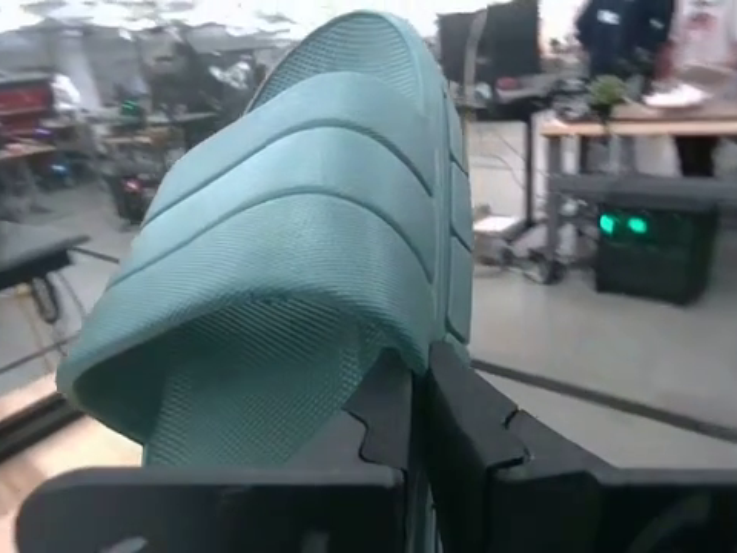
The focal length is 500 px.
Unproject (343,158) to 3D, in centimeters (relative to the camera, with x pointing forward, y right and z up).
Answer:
(11.0, -0.6, 2.6)

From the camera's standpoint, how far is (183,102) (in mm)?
4799

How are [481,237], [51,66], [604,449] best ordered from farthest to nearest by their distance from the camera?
[51,66]
[481,237]
[604,449]

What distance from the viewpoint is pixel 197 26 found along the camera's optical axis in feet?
15.389

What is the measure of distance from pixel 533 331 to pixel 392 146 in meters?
2.409

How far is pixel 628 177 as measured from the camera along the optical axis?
2562mm

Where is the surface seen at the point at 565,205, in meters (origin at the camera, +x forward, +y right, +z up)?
(2.934, 1.161, 0.420)

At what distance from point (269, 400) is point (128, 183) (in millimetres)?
5330

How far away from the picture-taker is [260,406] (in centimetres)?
12.4

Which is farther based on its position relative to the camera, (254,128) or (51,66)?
(51,66)

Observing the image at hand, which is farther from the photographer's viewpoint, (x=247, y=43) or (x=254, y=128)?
(x=247, y=43)

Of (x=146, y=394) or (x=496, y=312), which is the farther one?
(x=496, y=312)

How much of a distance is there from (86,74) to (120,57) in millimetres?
339

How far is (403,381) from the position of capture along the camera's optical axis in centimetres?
8.6

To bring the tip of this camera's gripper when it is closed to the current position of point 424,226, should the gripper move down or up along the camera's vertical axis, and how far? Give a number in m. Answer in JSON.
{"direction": "up", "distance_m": 0.030}

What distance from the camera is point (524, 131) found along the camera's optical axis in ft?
10.245

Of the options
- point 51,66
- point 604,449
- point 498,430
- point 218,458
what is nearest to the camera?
point 498,430

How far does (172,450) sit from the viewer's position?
129 millimetres

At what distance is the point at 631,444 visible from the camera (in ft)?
5.400

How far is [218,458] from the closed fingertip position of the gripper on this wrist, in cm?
5.6

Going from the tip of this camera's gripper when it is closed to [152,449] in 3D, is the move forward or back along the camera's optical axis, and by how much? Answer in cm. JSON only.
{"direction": "forward", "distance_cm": 2.3}

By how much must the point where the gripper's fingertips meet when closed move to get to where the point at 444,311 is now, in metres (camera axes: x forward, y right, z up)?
(0.004, 0.007, 0.011)

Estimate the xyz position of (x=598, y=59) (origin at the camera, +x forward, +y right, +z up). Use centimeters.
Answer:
(274.0, 126.6, 119.9)

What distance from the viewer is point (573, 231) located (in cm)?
299.7

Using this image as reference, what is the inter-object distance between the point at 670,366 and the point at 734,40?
1771 millimetres

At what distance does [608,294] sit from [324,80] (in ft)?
9.207

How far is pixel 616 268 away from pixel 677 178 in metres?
0.510
